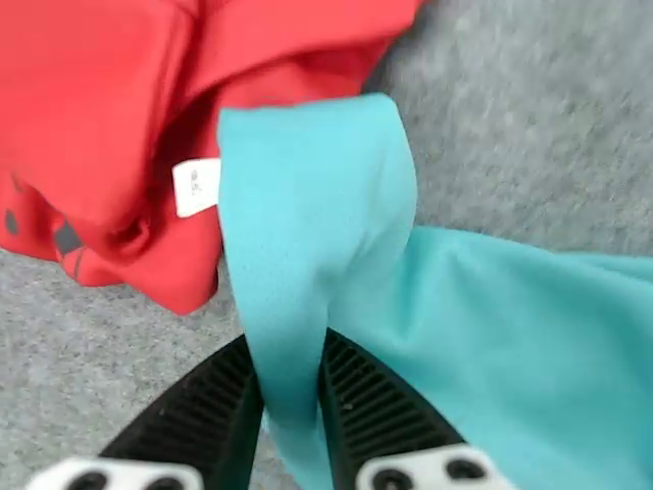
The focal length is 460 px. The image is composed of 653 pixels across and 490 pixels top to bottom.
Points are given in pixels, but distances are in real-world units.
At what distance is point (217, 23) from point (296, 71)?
24 mm

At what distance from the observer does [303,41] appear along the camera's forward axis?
0.406ft

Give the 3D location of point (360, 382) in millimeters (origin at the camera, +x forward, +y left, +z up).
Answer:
(101, -10, -30)

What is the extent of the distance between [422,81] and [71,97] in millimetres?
110

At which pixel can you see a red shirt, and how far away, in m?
(153, 124), 0.113 m

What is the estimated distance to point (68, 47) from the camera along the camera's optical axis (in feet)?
0.371

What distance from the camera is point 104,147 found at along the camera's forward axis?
0.374ft

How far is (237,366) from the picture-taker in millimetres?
107

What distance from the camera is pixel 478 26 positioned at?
15.7cm

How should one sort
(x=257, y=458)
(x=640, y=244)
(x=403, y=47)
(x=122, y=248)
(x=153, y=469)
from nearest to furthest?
(x=153, y=469), (x=122, y=248), (x=403, y=47), (x=640, y=244), (x=257, y=458)

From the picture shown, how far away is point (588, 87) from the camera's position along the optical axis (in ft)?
0.539

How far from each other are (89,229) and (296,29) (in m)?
0.075

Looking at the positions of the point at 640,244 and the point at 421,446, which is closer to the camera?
the point at 421,446

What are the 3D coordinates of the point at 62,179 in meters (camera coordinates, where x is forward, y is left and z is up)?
(0.116, 0.063, 0.016)

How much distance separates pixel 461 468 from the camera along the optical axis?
75mm

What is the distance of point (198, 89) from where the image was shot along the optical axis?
4.72 inches

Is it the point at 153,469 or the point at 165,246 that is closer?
the point at 153,469

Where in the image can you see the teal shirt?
(306,254)
